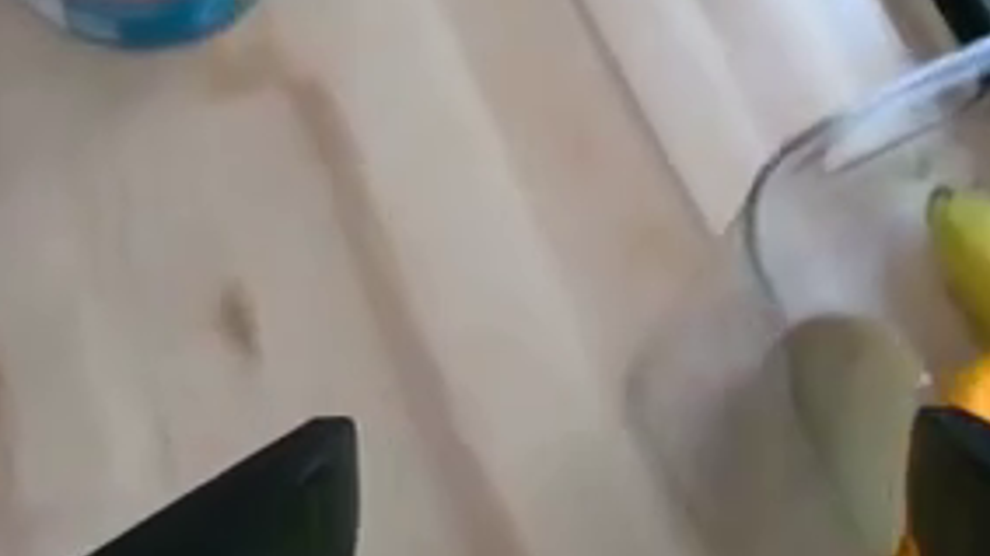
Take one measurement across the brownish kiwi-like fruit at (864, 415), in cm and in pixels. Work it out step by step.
Real size ≈ 6.4 cm
Endpoints: (843, 313), (893, 553)
Size in the image = √((893 - 843)² + (553 - 313)²) = 245 px
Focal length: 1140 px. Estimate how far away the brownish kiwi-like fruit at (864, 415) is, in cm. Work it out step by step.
Depth = focal length · real size / size in the image = 1140 · 6.4 / 245 = 29.8 cm
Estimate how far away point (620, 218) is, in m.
0.354
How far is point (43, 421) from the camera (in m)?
0.288
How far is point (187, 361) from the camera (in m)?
0.303
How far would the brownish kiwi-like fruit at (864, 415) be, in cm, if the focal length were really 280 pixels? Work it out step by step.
Depth = focal length · real size / size in the image = 280 · 6.4 / 245 = 7.3 cm
